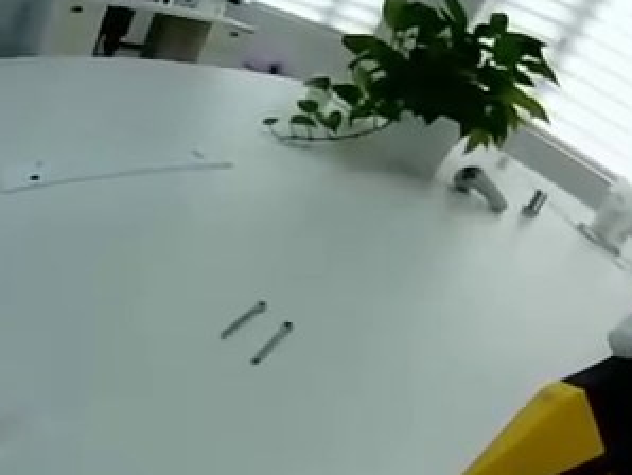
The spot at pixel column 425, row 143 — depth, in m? Depth: 0.79m.
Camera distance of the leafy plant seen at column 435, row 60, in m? I'd say 0.74m.
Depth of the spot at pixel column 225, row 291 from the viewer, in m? The spot at pixel column 225, row 291 sits about 0.34m away.
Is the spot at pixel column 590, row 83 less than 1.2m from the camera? No
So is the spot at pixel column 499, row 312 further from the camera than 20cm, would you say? Yes
